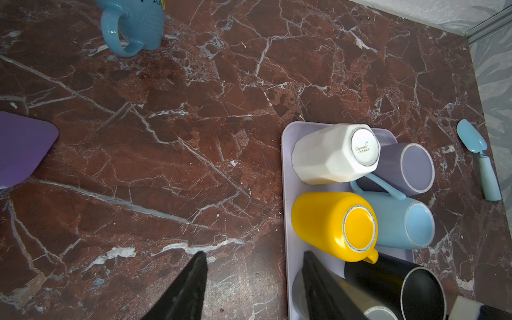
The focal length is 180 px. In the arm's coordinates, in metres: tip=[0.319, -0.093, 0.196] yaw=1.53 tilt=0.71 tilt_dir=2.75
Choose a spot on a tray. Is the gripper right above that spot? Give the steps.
Tray: pixel (285, 180)
Going straight down, the gripper lands at: (217, 220)
Error right in the image ≈ 0.113 m
Error up in the image ≈ 0.059 m
Image right, in the arm's axes = (cos(yaw), sin(yaw)) = (cos(1.53), sin(1.53)) = (0.041, 0.999)
Image up, in the arm's axes = (-sin(yaw), cos(yaw)) = (-0.999, 0.041)
Move = error right × image right + error up × image up = 0.113 × (0.041, 0.999) + 0.059 × (-0.999, 0.041) = (-0.054, 0.115) m
New position = tip + move = (0.319, -0.093) + (-0.054, 0.115) = (0.265, 0.022) m
Distance to move = √((-0.054)² + 0.115²) = 0.127 m
Lined up (within 0.02 m)? 0.127 ≥ 0.02, so no
